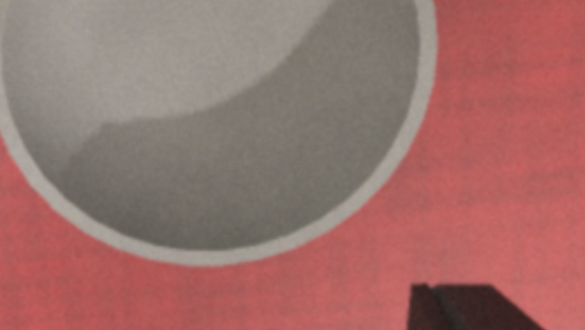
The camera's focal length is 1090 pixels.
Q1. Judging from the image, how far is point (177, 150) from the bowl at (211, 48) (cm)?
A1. 2.2 centimeters

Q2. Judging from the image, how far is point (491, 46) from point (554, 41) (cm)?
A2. 1.2 centimeters

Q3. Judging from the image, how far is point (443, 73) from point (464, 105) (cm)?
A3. 0.8 centimeters

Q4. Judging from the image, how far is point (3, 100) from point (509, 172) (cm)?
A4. 10.5 centimeters

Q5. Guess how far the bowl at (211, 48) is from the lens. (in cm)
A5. 20.8 centimeters

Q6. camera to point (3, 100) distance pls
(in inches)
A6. 7.5 inches

